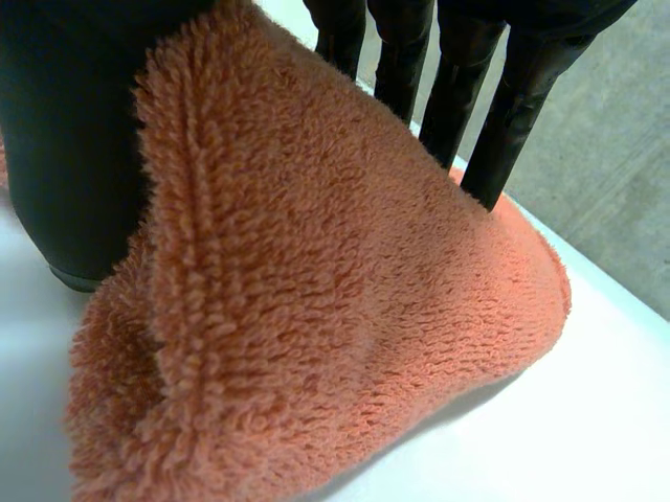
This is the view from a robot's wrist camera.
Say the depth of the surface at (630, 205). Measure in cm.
54.6 cm
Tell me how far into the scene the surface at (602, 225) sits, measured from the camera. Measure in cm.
56.7 cm
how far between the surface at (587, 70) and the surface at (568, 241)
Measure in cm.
24.1 cm
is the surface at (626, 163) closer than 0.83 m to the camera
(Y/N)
Y
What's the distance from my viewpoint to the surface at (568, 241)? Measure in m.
0.594 m
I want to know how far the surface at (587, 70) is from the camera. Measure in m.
0.574 m
